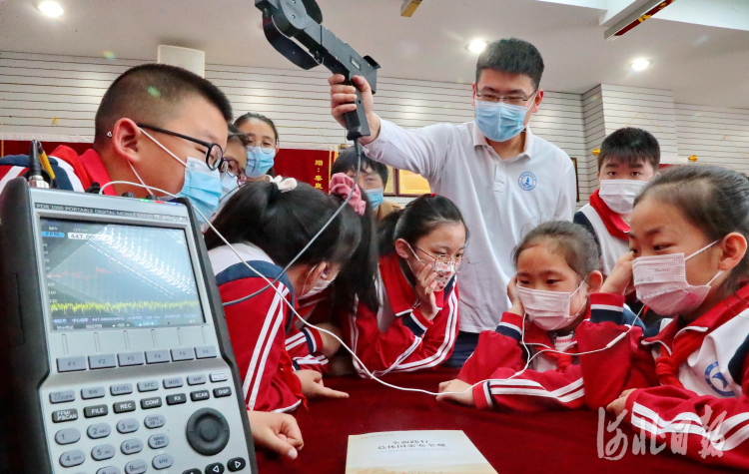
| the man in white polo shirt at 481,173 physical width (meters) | 0.491 |
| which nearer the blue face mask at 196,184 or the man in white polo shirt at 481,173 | blue face mask |
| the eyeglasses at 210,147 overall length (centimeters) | 14.8 |
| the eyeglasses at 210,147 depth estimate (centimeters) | 99.4 |
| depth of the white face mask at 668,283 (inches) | 36.3 |
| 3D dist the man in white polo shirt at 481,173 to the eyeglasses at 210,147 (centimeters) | 81.0 |
